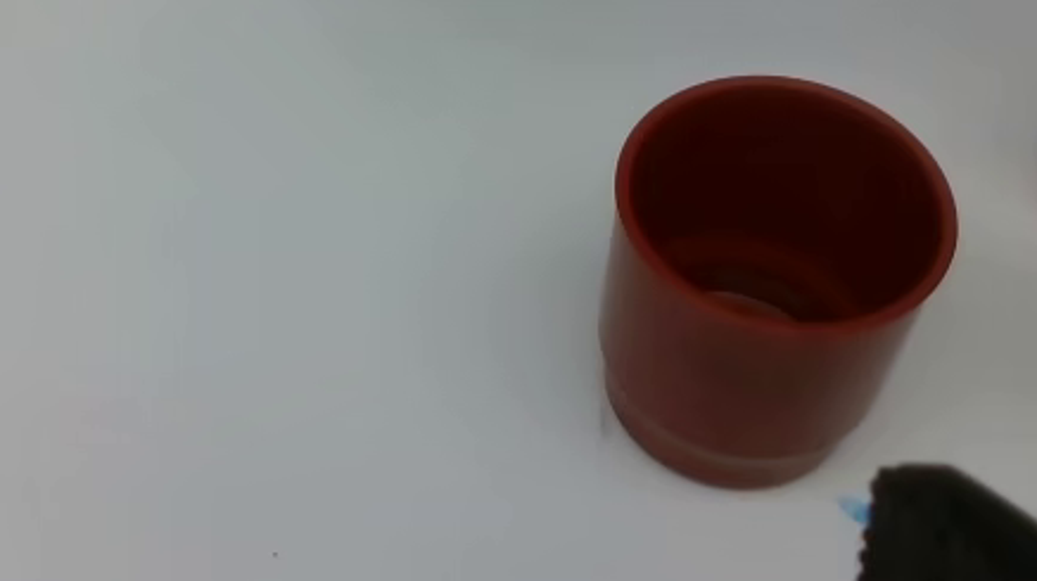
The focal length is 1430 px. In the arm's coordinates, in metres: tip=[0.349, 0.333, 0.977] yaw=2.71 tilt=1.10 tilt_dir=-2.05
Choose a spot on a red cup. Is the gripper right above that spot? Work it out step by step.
Red cup: at (781, 266)
Where the gripper would land: below the picture
Offset right in the picture ~ 0.145 m
Offset up in the picture ~ 0.202 m
Picture right, in the arm's axes = (cos(yaw), sin(yaw)) = (cos(2.71), sin(2.71)) = (-0.908, 0.418)
Picture up, in the arm's axes = (-sin(yaw), cos(yaw)) = (-0.418, -0.908)
Move = offset right * picture right + offset up * picture up = 0.145 * (-0.908, 0.418) + 0.202 * (-0.418, -0.908) = (-0.216, -0.123) m
New position = tip + move = (0.349, 0.333) + (-0.216, -0.123) = (0.133, 0.210) m
Length of the move = sqrt((-0.216)**2 + (-0.123)**2) = 0.249 m
Lined up (within 0.02 m)? 0.249 >= 0.02, so no
